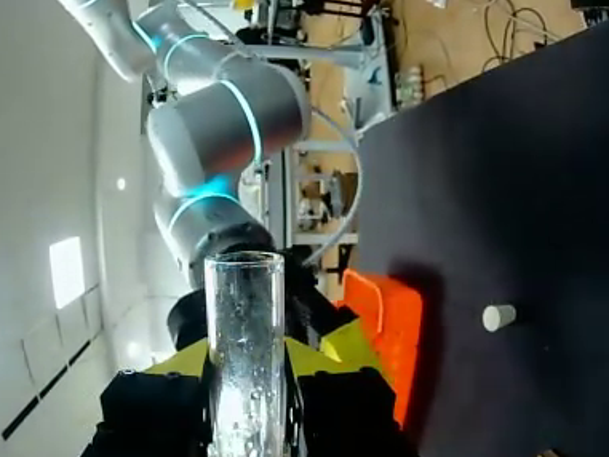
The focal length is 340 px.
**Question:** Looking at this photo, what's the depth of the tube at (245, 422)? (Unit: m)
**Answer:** 0.095 m

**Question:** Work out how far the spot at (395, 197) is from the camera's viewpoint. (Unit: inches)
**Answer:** 19.8 in

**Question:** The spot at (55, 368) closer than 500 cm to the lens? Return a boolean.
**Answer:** true

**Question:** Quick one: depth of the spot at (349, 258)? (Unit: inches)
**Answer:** 109.2 in

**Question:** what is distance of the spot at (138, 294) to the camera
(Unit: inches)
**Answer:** 180.2 in

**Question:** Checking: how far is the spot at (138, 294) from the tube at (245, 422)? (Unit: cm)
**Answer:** 518.7 cm

